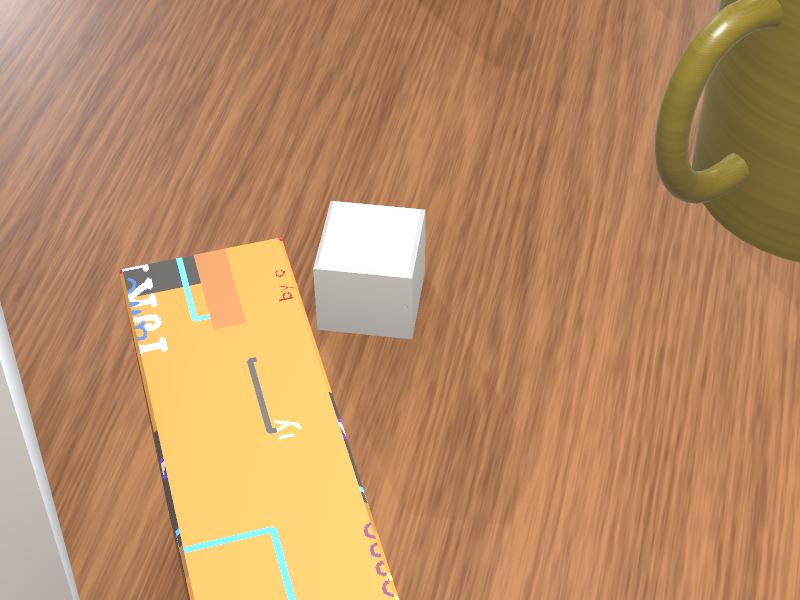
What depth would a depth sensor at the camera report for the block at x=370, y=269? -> 44.6 cm.
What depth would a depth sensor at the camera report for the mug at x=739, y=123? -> 46.9 cm.
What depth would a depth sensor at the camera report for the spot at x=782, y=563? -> 41.0 cm.
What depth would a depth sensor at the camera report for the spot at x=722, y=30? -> 42.3 cm.
